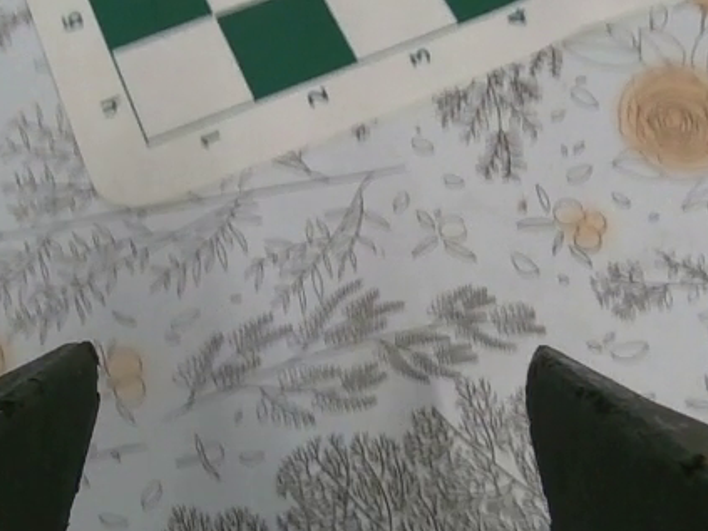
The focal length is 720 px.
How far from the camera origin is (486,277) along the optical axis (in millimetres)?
219

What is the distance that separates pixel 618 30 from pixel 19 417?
0.226 meters

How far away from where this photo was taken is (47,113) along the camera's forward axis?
0.232 m

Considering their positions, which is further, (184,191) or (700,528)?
(184,191)

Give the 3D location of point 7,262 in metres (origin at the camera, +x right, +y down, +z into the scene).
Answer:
(-0.106, -0.001, 0.215)

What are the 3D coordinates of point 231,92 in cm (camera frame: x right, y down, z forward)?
(-4.1, -5.7, 23.7)

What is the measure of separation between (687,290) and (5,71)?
0.754 feet

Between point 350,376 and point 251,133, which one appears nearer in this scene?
point 350,376

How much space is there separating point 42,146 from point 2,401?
145 millimetres

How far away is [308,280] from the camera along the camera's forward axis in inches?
8.53

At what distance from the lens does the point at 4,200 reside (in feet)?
0.726

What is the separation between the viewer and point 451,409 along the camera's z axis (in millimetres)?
206

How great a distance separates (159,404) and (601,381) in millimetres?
127

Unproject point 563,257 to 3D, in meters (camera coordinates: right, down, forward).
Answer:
(0.063, -0.002, 0.223)

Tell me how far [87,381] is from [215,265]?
0.264 ft

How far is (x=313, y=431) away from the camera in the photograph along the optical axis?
0.202 m

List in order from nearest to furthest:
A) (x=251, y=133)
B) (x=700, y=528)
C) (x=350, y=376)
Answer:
(x=700, y=528)
(x=350, y=376)
(x=251, y=133)

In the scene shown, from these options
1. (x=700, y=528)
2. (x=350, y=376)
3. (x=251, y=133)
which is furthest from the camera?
(x=251, y=133)

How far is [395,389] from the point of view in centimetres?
20.7

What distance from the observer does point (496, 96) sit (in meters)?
0.240

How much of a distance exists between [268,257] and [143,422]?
61 millimetres

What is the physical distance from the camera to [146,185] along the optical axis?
0.737 ft

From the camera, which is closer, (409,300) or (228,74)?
(409,300)
